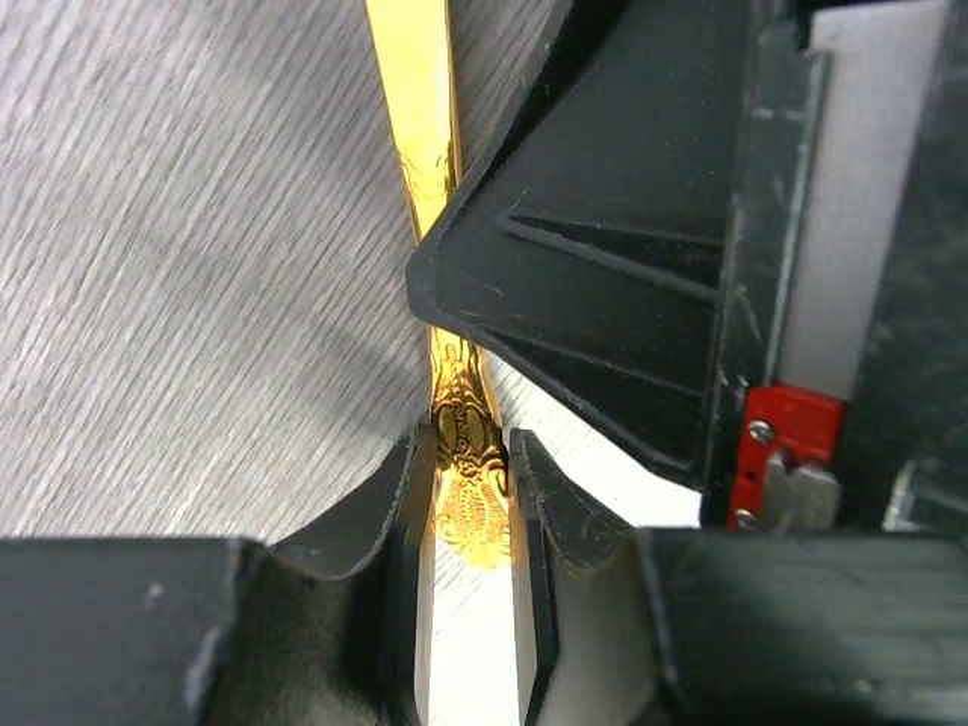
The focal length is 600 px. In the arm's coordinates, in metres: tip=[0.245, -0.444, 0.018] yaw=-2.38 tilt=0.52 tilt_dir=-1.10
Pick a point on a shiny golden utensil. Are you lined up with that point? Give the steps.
Shiny golden utensil: at (412, 29)
Where the gripper would land: (472, 439)
Offset right in the image ≈ -0.012 m
Offset up in the image ≈ 0.090 m
Image right, in the arm's axes = (cos(yaw), sin(yaw)) = (cos(-2.38), sin(-2.38)) = (-0.724, -0.690)
Image up, in the arm's axes = (-sin(yaw), cos(yaw)) = (0.690, -0.724)
Move = offset right · image right + offset up · image up = -0.012 · (-0.724, -0.690) + 0.090 · (0.690, -0.724) = (0.071, -0.057) m
New position = tip + move = (0.245, -0.444) + (0.071, -0.057) = (0.316, -0.501) m
Length of the move = √(0.071² + (-0.057)²) = 0.091 m
Lined up (within 0.02 m)? 0.091 ≥ 0.02, so no
